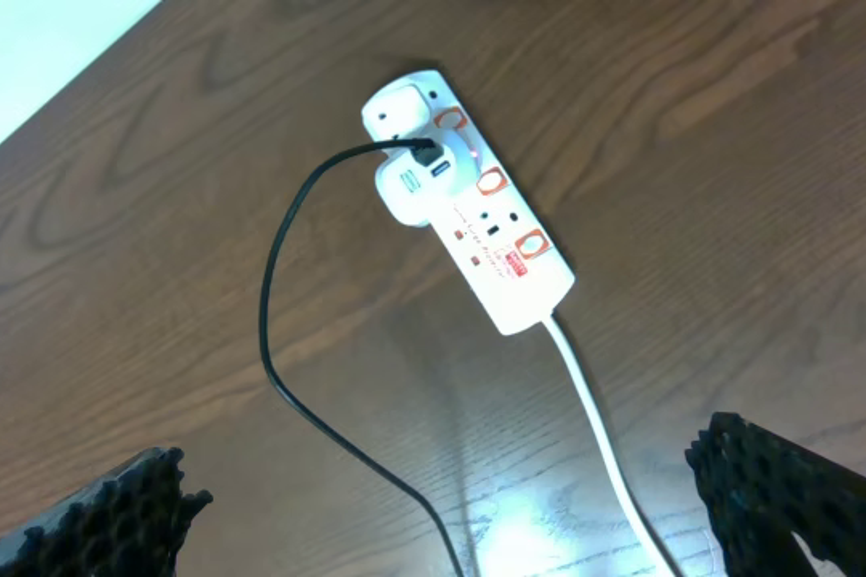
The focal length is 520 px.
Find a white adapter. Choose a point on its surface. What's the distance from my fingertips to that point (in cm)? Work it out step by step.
Where the fingertips would meet: pixel (419, 477), depth ≈ 9.5 cm
White adapter: pixel (448, 189), depth ≈ 35.2 cm
Forward = object depth - fingertip depth = 35.2 - 9.5 = 25.7 cm
Right of the fingertips ≈ 1.9 cm
Down from the fingertips ≈ -10.0 cm
Distance = sqrt(forward^2 + right^2 + down^2) = sqrt(25.7^2 + 1.9^2 + (-10.0)^2) = 27.6 cm
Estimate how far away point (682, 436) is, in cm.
36.8
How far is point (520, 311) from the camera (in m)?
0.371
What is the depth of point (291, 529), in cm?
44.2
